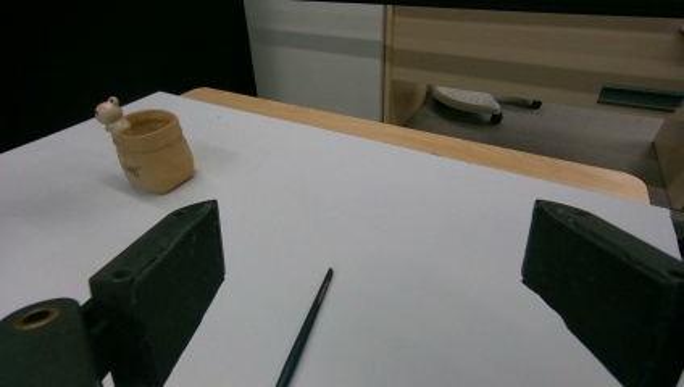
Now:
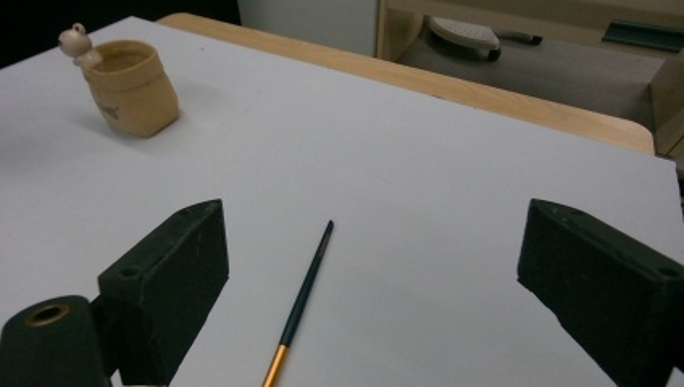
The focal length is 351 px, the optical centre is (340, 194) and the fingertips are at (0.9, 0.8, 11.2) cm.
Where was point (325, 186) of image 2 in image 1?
[325, 236]
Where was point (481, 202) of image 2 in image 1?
[478, 249]
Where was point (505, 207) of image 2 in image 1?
[502, 253]
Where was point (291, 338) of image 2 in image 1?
[287, 383]
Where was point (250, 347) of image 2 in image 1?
out of view
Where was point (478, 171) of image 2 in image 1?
[474, 220]
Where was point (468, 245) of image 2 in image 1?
[465, 290]
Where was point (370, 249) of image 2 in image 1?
[368, 295]
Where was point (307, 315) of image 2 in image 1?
[304, 360]
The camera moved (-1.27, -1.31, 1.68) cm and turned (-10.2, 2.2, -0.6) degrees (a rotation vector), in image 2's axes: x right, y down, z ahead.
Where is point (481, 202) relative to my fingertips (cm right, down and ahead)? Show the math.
In image 1: (478, 249)
Lens distortion: small
Corrected for the turn = (478, 249) rotated by (10.2, -2.2, 0.6) degrees = (461, 187)
Parallax in x = 461 - 481 = -20 px
Pixels from centre = 461 - 340 = 121 px
Depth = (focal length * move right - pixels from centre * move ahead) / parallax = (351 * (-1.27) - 121 * 1.68) / (-20) = (-445.77 - 203.28) / (-20) = -649.05 / (-20) = 32.5 cm
Right of the camera = (x - centre x) * depth / focal length = (481 - 340) * 32.5 / 351 = 13.1 cm
Down from the camera = (y - centre y) * depth / focal length = (202 - 194) * 32.5 / 351 = 0.7 cm
From the fingertips = (right, down, depth) - fingertips = (13.1, 0.7, 32.5) - (0.9, 0.8, 11.2) = (12.2, -0.1, 21.3) cm
Between the fingers? no
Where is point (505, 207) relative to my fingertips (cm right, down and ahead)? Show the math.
In image 1: (502, 253)
Lens distortion: small
Corrected for the turn = (502, 253) rotated by (10.2, -2.2, 0.6) degrees = (483, 191)
Parallax in x = 483 - 505 = -22 px
Pixels from centre = 483 - 340 = 143 px
Depth = (focal length * move right - pixels from centre * move ahead) / parallax = (351 * (-1.27) - 143 * 1.68) / (-22) = (-445.77 - 240.24) / (-22) = -686.01 / (-22) = 31.2 cm
Right of the camera = (x - centre x) * depth / focal length = (505 - 340) * 31.2 / 351 = 14.7 cm
Down from the camera = (y - centre y) * depth / focal length = (207 - 194) * 31.2 / 351 = 1.2 cm
From the fingertips = (right, down, depth) - fingertips = (14.7, 1.2, 31.2) - (0.9, 0.8, 11.2) = (13.8, 0.4, 20.0) cm
Between the fingers? no
